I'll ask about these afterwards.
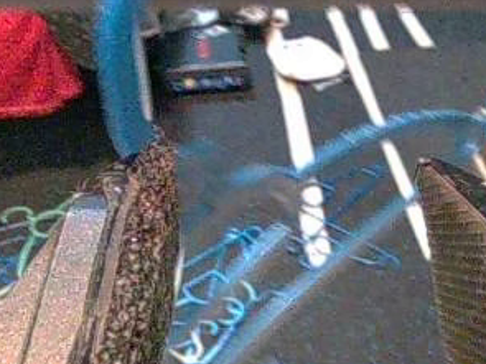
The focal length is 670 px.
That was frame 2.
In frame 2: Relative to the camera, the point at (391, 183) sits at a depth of 132.9 cm.
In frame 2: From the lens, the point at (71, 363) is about 7.1 cm away.
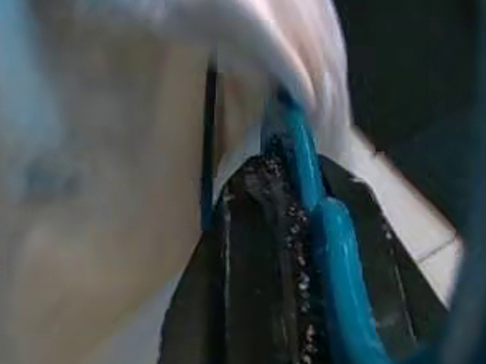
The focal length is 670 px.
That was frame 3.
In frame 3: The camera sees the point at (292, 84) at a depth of 10.1 cm.
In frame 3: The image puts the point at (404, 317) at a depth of 7.0 cm.
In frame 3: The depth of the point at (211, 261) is 7.8 cm.
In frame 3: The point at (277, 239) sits 8.0 cm from the camera.
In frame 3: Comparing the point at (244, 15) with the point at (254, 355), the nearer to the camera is the point at (254, 355).
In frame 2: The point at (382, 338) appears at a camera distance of 106.9 cm.
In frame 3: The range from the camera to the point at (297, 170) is 9.0 cm.
